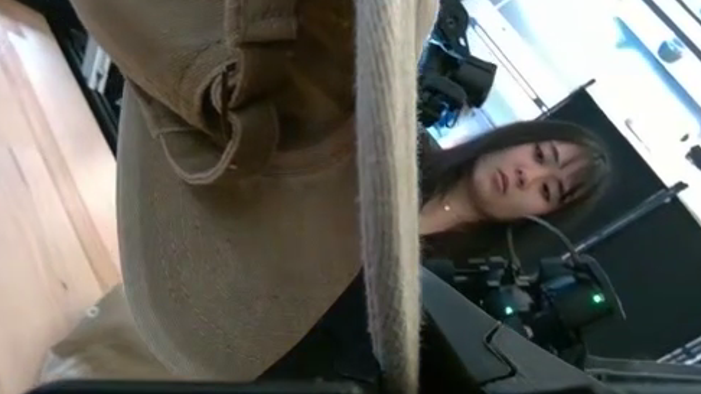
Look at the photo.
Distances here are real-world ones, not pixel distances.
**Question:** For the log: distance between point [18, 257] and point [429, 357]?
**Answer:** 33.5 centimetres

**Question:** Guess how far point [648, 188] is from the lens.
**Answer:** 153.7 centimetres

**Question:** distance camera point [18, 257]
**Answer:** 30.4 centimetres

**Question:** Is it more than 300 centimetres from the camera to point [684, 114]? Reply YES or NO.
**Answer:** NO

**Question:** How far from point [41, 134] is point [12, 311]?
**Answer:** 18.2 centimetres

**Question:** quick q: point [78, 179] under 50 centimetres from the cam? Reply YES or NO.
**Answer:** YES

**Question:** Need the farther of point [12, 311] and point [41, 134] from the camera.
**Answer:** point [41, 134]

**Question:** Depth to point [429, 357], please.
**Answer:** 6.7 centimetres

